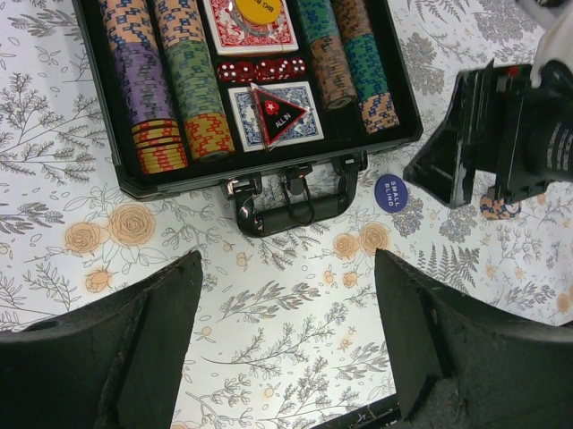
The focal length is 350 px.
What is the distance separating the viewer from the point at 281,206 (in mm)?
372

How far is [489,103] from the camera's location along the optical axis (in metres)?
0.238

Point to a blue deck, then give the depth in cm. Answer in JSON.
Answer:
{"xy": [245, 124], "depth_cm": 34.2}

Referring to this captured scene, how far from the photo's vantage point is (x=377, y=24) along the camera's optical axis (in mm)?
402

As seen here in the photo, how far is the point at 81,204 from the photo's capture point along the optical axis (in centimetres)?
30.4

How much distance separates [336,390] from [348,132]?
28.2 centimetres

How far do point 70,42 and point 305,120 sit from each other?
9.04 inches

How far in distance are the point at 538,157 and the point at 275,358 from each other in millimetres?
286

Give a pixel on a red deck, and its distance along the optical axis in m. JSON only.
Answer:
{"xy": [228, 30], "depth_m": 0.347}

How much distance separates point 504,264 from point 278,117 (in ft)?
1.259

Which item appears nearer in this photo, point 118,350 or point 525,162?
point 118,350

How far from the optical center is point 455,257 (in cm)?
45.9

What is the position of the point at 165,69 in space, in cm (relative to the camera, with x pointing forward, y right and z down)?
(31.7, -11.5, -13.3)

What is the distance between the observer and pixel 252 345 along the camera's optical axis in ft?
1.135

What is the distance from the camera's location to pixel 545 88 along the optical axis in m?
0.232

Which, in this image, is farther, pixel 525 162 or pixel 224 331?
pixel 224 331

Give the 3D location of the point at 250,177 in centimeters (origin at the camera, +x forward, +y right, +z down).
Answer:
(31.7, -3.8, -3.4)

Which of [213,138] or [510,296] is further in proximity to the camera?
[510,296]

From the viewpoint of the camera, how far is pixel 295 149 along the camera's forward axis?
0.349 m
